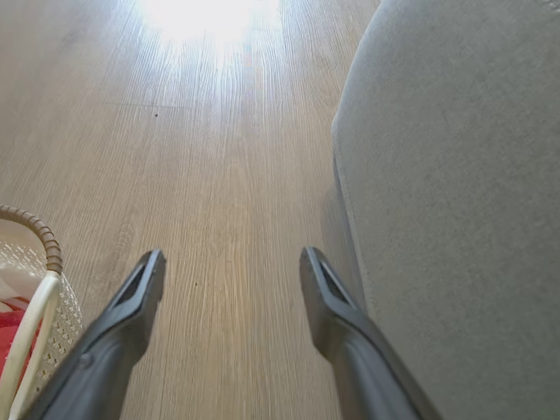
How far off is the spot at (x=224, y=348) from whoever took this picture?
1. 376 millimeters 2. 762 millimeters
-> 1. 376 millimeters
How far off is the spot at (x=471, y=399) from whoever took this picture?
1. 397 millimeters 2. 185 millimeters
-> 2. 185 millimeters
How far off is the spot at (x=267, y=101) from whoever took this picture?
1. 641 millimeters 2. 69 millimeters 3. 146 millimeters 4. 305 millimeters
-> 1. 641 millimeters
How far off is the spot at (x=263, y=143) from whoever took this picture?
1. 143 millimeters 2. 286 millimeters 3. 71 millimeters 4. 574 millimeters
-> 4. 574 millimeters
